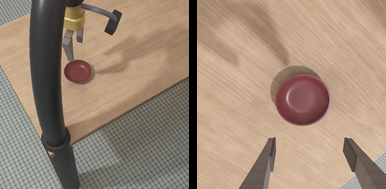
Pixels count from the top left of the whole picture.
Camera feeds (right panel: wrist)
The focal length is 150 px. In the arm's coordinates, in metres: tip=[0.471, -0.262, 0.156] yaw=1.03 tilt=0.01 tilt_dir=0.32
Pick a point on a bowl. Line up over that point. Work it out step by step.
Bowl: at (303, 100)
Spot straight below the gripper: (301, 99)
Error right in the image ~ 0.002 m
Error up in the image ~ -0.001 m
Image right, in the arm's axes = (cos(yaw), sin(yaw)) = (cos(1.03), sin(1.03)) = (0.515, 0.857)
Image up, in the arm's axes = (-sin(yaw), cos(yaw)) = (-0.857, 0.515)
Move = error right * image right + error up * image up = 0.002 * (0.515, 0.857) + (-0.001) * (-0.857, 0.515) = (0.002, 0.001) m
Target = tip + move = (0.471, -0.262) + (0.002, 0.001) = (0.473, -0.261) m
Distance to move = sqrt(0.002**2 + 0.001**2) = 0.002 m
Already lined up (within 0.02 m)? 0.002 < 0.02, so yes
